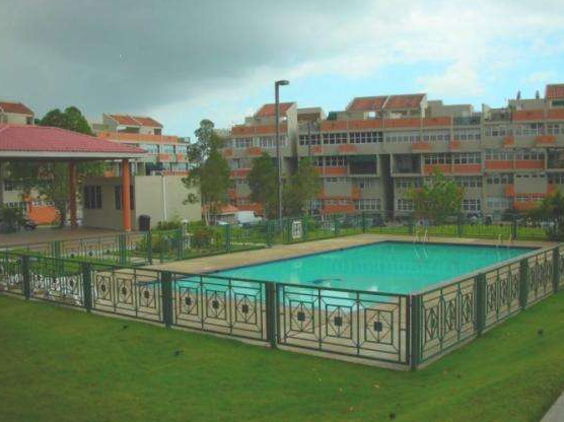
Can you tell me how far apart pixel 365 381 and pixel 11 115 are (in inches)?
2482

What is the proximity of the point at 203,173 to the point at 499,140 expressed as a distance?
32800 millimetres

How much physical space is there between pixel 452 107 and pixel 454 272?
1739 inches

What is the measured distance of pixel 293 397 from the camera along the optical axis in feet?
23.2

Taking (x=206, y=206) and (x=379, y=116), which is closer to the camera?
(x=206, y=206)

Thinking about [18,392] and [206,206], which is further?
[206,206]

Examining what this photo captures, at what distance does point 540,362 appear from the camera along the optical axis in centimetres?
677

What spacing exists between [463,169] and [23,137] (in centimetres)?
4004

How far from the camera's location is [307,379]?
7.77m

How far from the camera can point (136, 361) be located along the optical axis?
8.75 meters

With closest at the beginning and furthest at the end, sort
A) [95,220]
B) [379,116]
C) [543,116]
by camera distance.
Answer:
1. [95,220]
2. [543,116]
3. [379,116]

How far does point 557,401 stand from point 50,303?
1048 cm

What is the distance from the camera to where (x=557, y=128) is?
52.9m

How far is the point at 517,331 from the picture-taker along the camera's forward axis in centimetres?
975

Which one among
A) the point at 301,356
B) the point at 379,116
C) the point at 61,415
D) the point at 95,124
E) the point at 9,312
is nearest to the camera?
the point at 61,415

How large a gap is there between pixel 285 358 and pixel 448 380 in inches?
91.5

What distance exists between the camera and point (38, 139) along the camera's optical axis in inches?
1089

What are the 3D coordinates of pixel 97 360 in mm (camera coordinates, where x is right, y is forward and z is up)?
(-2470, 8767, -2008)

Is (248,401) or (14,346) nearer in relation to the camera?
(248,401)

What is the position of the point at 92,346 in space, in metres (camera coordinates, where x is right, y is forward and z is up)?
(-2.78, 9.62, -1.99)

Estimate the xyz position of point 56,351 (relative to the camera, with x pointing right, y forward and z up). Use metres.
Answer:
(-3.21, 9.30, -2.00)

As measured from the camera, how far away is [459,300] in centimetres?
916

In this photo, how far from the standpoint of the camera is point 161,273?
36.1 ft
